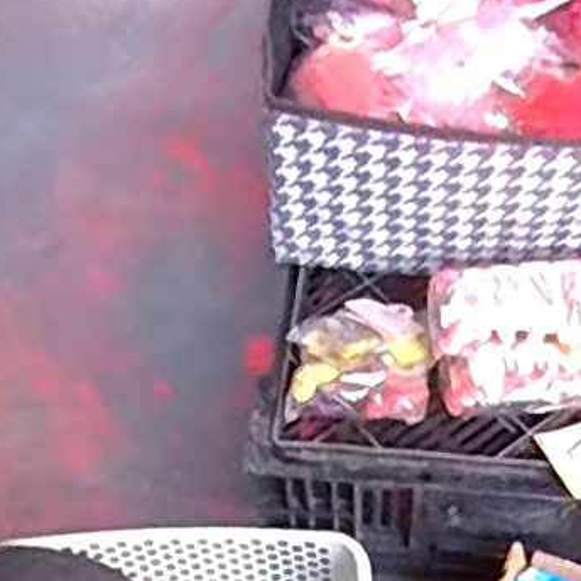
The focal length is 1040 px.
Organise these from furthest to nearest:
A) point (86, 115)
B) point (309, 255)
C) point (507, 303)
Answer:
1. point (86, 115)
2. point (309, 255)
3. point (507, 303)

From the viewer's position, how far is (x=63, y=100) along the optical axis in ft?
4.335

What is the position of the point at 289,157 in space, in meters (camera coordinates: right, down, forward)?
(0.001, -0.086, 0.711)

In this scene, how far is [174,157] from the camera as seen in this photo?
1145 mm

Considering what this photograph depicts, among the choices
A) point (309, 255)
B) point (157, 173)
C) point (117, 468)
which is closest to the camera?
point (309, 255)

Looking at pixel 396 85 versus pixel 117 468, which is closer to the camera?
pixel 396 85

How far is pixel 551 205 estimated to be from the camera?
0.701m

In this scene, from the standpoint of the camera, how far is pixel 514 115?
0.694 meters

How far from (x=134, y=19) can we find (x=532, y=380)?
0.883 metres

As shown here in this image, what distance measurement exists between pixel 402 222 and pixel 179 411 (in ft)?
1.208

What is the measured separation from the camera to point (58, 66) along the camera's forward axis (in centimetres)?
136.4

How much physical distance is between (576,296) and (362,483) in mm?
196

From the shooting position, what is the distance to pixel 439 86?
702 millimetres

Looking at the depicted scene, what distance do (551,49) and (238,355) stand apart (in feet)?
1.440

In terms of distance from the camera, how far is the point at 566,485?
685 millimetres

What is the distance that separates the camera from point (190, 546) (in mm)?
797

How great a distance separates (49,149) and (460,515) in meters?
0.754

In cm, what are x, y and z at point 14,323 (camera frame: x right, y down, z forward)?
(-26.4, 3.5, 104.4)

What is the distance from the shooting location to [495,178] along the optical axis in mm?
684

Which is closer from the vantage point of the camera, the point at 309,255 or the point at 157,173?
the point at 309,255

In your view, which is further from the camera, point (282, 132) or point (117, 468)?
point (117, 468)

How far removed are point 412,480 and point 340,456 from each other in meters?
0.053

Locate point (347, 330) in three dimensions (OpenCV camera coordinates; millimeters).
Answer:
(40, 28, 735)
